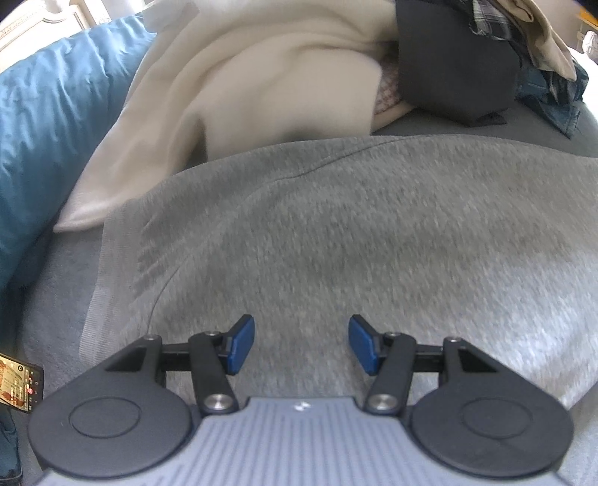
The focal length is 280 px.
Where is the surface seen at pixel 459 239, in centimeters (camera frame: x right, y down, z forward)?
(10.7, -1.4, 16.6)

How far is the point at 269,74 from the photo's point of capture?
205 mm

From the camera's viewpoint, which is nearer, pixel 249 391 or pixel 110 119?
pixel 249 391

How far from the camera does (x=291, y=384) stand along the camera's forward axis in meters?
0.149

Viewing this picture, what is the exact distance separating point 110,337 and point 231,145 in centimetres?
18.5

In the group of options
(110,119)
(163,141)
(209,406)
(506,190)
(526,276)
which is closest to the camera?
(209,406)

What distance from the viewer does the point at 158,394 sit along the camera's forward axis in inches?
2.42

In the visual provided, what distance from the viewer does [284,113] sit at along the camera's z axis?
0.698 feet

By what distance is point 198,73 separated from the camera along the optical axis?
0.230m

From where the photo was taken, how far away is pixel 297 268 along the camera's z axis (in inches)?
7.25

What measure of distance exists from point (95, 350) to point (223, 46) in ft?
0.988

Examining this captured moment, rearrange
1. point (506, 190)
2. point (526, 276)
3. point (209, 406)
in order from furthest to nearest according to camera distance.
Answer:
point (506, 190), point (526, 276), point (209, 406)

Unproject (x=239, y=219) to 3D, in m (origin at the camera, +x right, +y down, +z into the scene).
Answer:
(-0.045, -0.031, 0.204)

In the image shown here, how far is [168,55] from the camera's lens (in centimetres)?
24.3

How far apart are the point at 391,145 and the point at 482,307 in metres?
0.139

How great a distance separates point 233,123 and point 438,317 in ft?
0.703

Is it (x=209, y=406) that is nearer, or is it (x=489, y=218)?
(x=209, y=406)

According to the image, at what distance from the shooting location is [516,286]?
0.469ft

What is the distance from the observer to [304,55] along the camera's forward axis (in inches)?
8.23

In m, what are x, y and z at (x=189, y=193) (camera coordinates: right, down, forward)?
(-0.086, -0.052, 0.203)

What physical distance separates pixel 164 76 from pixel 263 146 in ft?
0.637

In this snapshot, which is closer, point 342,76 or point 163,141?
point 342,76

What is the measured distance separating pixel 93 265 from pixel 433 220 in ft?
1.105
